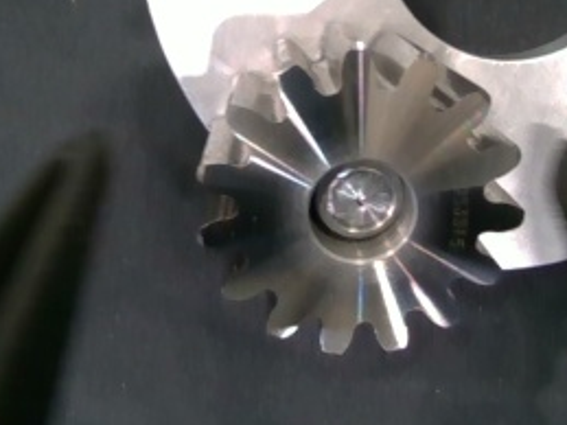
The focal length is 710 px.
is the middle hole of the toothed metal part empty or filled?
filled, a round pin sits in it
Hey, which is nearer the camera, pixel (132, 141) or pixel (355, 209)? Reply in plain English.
In this photo, of pixel (132, 141) and pixel (355, 209), the one closer to the camera is pixel (355, 209).
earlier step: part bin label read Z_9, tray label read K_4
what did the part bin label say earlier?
Z_9
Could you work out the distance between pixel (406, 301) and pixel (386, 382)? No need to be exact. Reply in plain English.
In the real scene, pixel (406, 301) and pixel (386, 382) are separated by 64 mm, point to point.
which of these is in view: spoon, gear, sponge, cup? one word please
gear
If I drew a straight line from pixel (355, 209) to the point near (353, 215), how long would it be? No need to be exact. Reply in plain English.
distance from pixel (355, 209) to the point near (353, 215) is roughly 1 mm
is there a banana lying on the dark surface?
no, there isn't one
